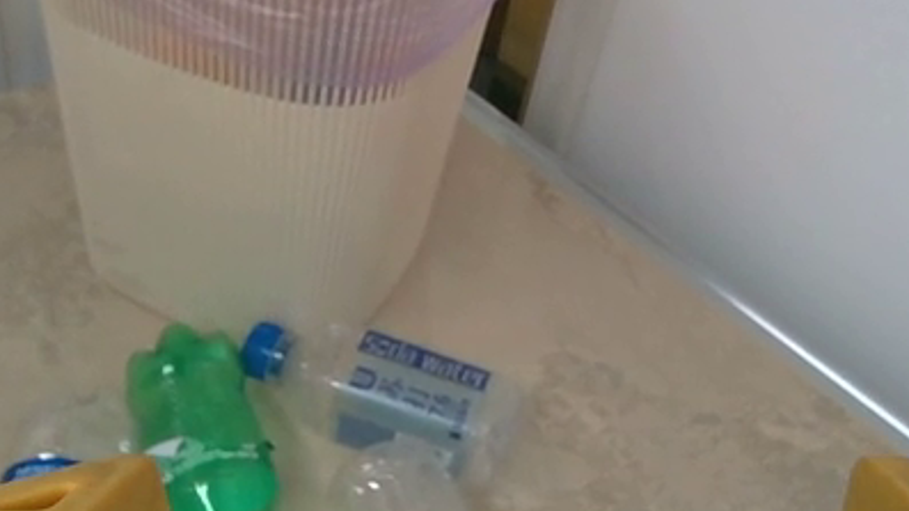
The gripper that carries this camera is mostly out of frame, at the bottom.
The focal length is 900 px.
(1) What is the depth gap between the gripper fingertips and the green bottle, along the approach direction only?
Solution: 9.9 in
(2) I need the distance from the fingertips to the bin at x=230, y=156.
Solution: 15.9 in
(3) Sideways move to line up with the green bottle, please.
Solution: Left: 5.7 in
